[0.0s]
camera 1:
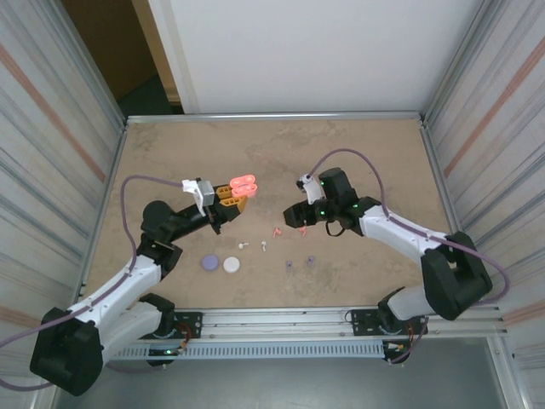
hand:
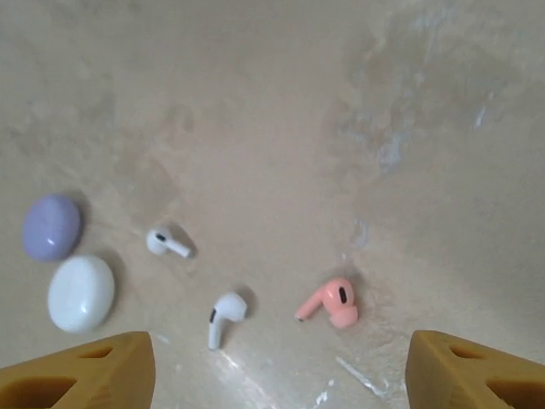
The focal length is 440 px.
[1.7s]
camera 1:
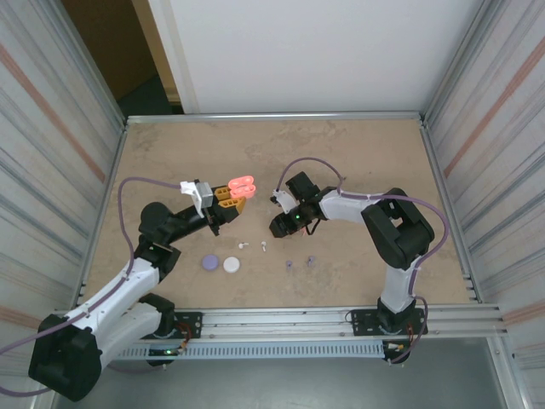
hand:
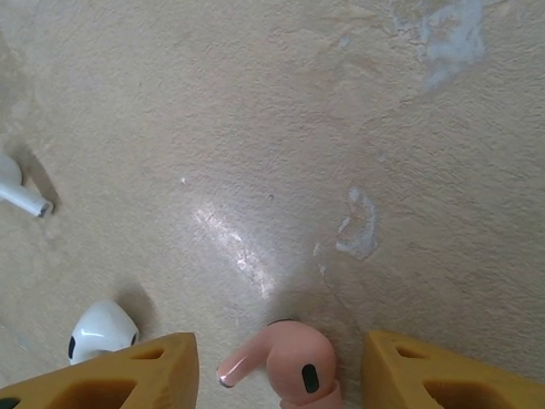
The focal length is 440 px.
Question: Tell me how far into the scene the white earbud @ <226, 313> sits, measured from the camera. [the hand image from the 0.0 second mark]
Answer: 0.228 m

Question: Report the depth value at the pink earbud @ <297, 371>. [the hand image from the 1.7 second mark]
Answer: 0.092 m

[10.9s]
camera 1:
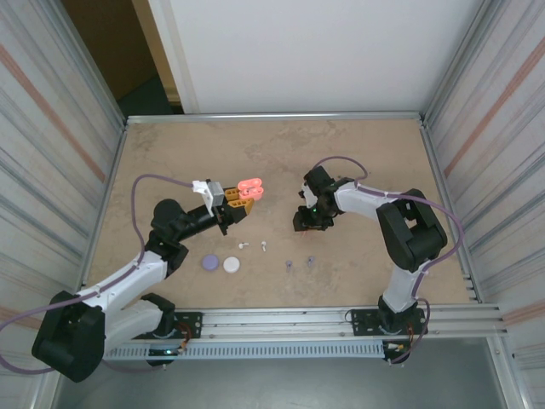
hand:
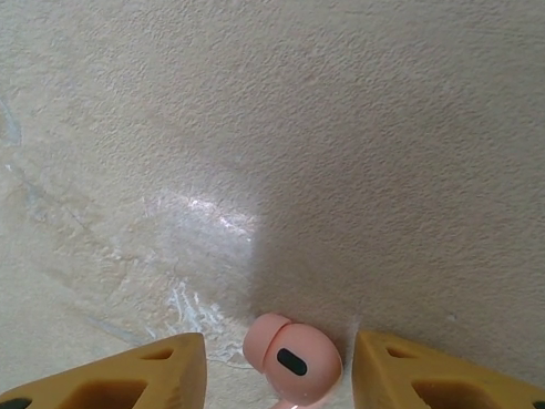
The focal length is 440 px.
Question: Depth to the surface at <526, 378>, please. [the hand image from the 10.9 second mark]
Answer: 0.081 m

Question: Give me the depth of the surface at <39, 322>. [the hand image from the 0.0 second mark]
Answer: 0.315 m

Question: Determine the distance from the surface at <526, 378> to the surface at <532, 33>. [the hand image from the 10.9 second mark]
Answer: 0.061 m

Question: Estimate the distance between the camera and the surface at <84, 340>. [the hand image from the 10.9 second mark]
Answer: 0.133 m

